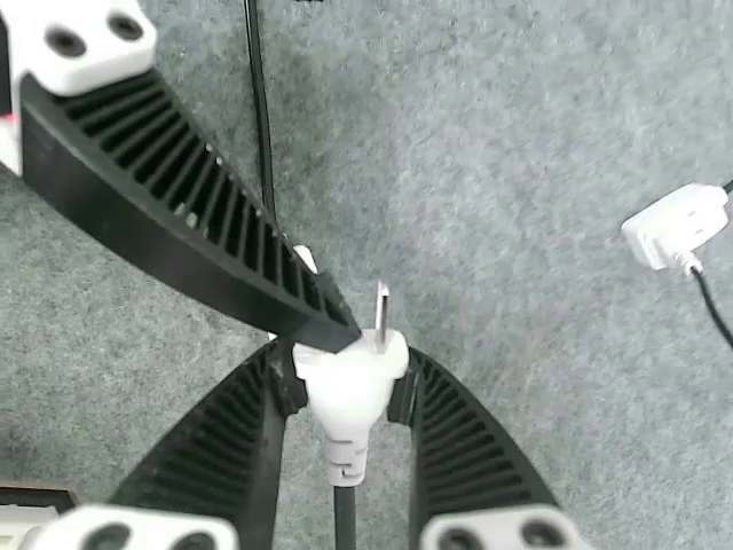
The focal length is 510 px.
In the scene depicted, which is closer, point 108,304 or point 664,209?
point 108,304

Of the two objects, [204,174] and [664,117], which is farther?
[664,117]

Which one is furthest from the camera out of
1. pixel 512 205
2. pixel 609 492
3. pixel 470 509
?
pixel 609 492

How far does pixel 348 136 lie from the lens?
0.836ft

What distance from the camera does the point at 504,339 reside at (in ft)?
0.975

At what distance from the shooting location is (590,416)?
0.324 m

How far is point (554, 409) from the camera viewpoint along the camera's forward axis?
31.5 centimetres

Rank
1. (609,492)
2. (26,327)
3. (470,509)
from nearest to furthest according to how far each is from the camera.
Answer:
(470,509) → (26,327) → (609,492)

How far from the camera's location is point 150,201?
0.084m

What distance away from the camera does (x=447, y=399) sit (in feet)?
0.357

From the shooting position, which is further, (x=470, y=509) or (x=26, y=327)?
(x=26, y=327)

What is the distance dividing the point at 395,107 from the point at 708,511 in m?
0.356

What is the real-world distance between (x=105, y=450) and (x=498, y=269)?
0.713 ft

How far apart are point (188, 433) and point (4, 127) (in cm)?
7.0

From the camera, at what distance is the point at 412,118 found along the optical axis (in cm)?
26.3

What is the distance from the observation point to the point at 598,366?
32.0 cm

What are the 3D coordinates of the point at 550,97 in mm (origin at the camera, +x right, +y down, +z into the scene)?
(95, -98, 285)

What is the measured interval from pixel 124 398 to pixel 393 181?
0.166 metres

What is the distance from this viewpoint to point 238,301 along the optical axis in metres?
0.095

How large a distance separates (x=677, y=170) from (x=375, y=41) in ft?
0.661

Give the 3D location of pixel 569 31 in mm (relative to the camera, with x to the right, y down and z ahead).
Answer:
(105, -133, 283)

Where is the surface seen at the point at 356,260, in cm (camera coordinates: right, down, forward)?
(-1.1, -0.8, 26.5)
